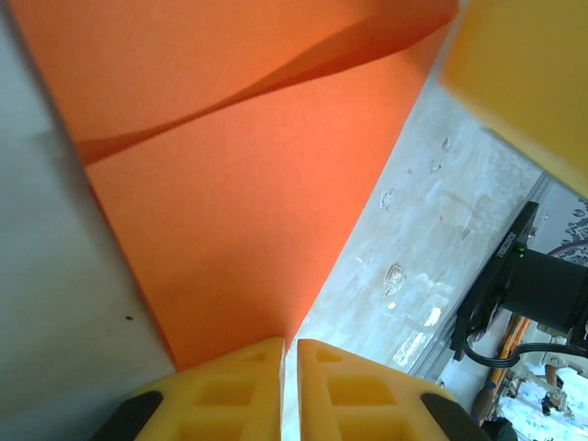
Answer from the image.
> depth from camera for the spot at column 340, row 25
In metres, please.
0.072 metres
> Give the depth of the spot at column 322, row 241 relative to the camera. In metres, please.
0.095 metres
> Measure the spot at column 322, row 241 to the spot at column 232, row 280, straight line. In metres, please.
0.030 metres
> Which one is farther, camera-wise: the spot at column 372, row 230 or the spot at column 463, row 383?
The spot at column 463, row 383
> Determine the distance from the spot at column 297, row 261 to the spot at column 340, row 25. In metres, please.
0.052 metres
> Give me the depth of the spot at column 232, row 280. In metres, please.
0.074 metres
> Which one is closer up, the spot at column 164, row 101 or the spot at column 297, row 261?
The spot at column 164, row 101
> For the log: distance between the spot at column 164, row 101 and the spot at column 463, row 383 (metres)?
0.546 metres
